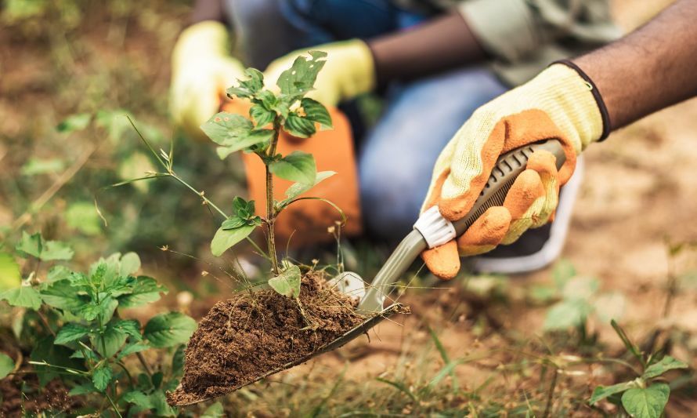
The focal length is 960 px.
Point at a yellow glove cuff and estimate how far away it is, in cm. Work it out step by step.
Location: (568, 103)
Edge pixels: (542, 71), (596, 139)
Size in pixels = sqrt((596 - 542)^2 + (139 - 71)^2) = 87 px
Physical size ≈ 7.3 cm
Depth = focal length * physical size / size in pixels = 960 * 7.3 / 87 = 80.6 cm
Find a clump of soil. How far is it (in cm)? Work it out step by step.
Location: (260, 336)
Edge pixels: (167, 394), (349, 297)
Size in pixels = sqrt((349 - 167)^2 + (394 - 297)^2) = 206 px
Physical size ≈ 15.9 cm
Depth = focal length * physical size / size in pixels = 960 * 15.9 / 206 = 74.1 cm
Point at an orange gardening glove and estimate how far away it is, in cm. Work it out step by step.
Location: (504, 134)
Edge pixels: (427, 266), (581, 76)
Size in pixels = sqrt((581 - 427)^2 + (266 - 76)^2) = 245 px
Physical size ≈ 19.6 cm
Depth = focal length * physical size / size in pixels = 960 * 19.6 / 245 = 76.8 cm
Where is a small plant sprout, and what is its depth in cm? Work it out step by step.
Location: (265, 147)
Edge pixels: (270, 284), (301, 56)
Size in pixels = sqrt((301 - 270)^2 + (284 - 56)^2) = 230 px
Physical size ≈ 16.4 cm
Depth = focal length * physical size / size in pixels = 960 * 16.4 / 230 = 68.5 cm
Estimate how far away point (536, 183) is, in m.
0.75
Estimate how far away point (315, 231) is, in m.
1.07
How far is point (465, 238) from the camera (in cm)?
77.0
